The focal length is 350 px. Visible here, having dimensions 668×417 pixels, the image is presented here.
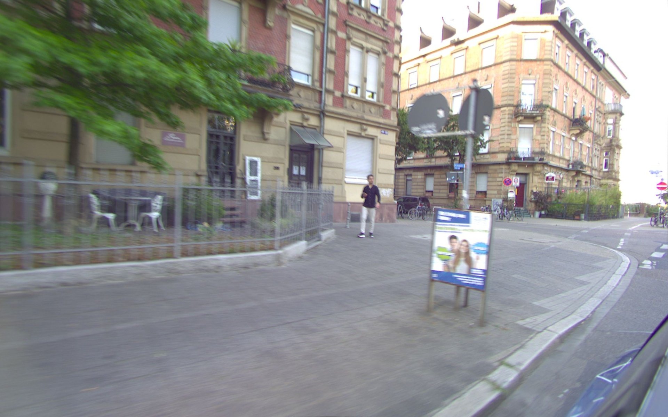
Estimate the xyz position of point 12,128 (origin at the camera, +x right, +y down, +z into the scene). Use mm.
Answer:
(-7468, -1720, 8121)

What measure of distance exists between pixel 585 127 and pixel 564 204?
10262 mm

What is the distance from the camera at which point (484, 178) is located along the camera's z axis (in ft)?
100

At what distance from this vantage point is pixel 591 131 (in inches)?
1434

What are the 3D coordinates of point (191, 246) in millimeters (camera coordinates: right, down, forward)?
(-2271, 668, 5698)

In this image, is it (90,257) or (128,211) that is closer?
(90,257)

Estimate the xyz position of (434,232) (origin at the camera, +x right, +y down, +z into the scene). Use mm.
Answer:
(1277, 330, 4189)

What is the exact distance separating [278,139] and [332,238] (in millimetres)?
5051

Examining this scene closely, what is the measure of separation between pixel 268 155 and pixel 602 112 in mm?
42977

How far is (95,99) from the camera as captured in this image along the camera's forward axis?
17.8ft

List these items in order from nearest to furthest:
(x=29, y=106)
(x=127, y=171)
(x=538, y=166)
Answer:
(x=29, y=106)
(x=127, y=171)
(x=538, y=166)

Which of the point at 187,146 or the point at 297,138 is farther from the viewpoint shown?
the point at 297,138

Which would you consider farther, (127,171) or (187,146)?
(187,146)

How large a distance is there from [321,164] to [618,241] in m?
11.6

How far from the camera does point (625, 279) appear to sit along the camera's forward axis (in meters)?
6.94

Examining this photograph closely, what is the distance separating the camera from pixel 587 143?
3555 centimetres

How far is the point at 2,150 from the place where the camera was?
26.8 feet

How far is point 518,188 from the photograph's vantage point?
80.4 ft

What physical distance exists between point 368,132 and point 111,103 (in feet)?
35.1

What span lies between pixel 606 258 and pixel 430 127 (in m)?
7.73

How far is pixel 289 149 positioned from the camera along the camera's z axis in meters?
13.0

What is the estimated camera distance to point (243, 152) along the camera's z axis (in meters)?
11.7

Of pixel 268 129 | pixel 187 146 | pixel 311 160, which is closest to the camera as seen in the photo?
pixel 187 146
